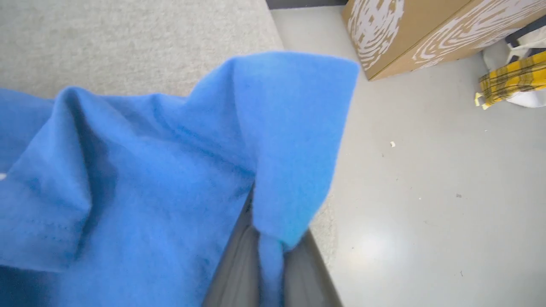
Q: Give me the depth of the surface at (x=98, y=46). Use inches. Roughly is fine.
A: 5
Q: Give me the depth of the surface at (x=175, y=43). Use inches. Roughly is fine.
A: 6
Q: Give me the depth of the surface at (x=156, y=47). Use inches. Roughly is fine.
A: 6
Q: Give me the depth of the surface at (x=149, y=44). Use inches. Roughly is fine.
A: 6
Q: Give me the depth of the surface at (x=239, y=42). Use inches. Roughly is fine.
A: 7
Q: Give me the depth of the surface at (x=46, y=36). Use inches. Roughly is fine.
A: 5
